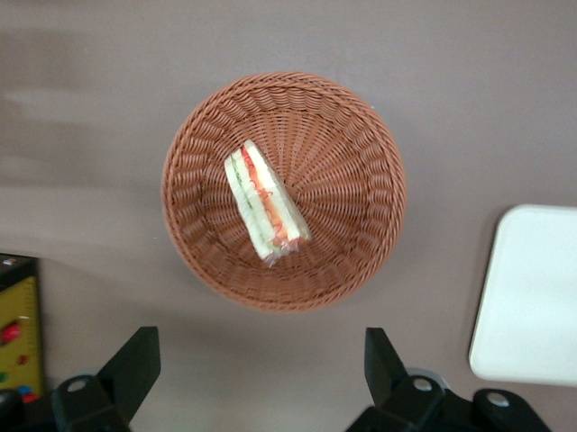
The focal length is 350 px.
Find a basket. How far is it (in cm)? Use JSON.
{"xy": [325, 141], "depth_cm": 44.3}
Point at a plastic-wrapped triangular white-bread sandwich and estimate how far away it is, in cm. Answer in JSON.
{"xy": [277, 227], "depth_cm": 36.0}
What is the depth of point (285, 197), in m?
0.39
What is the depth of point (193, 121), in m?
0.40
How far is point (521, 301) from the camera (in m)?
0.50
